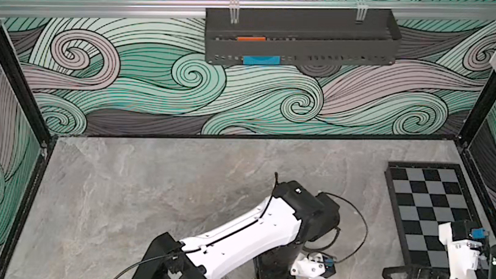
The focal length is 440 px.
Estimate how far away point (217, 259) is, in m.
0.561
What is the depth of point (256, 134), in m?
1.282
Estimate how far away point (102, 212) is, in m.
1.076
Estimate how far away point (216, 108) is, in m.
1.197
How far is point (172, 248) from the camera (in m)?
0.556
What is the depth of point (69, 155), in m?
1.197
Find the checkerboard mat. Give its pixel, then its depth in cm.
(425, 196), 106.0 cm
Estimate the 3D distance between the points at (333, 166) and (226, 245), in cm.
66.3
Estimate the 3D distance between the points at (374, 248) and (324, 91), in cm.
43.1
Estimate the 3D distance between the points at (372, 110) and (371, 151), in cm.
11.1
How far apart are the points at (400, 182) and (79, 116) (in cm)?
86.9
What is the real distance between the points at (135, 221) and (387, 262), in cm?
58.9
